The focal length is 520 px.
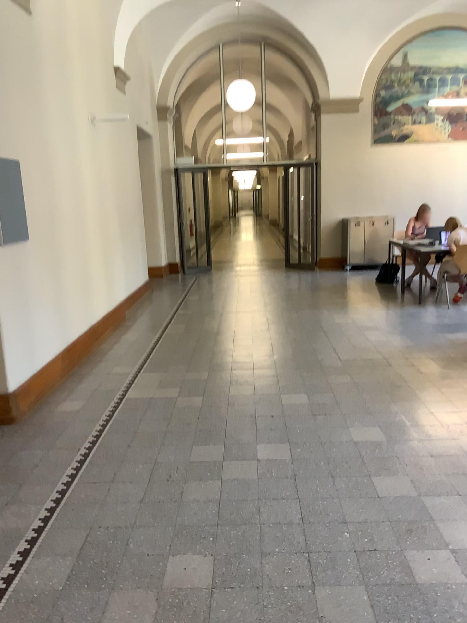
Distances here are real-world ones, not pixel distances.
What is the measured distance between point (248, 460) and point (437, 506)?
41.5 inches

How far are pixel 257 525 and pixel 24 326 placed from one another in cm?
242

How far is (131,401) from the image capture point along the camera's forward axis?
3.98 meters

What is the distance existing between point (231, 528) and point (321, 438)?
1.06 meters

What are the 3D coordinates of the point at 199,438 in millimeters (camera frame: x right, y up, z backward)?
(-214, -864, -3352)

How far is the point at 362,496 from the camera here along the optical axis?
262 centimetres

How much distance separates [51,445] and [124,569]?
4.46ft

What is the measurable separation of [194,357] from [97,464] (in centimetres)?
201

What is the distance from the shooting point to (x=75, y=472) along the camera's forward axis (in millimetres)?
2969

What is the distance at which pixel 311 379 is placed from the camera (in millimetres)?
4305

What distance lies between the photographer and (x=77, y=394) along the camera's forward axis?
13.8 ft

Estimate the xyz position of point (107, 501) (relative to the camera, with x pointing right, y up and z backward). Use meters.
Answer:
(-0.65, -1.02, -2.68)

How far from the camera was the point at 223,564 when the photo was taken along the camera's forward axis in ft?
7.14

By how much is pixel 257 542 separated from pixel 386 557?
1.81 ft

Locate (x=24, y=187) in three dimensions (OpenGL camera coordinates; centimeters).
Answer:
(-157, 88, -389)

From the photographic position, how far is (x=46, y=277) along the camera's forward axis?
4324 millimetres

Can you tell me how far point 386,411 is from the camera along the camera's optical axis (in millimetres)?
3613

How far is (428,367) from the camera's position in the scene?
4422 millimetres
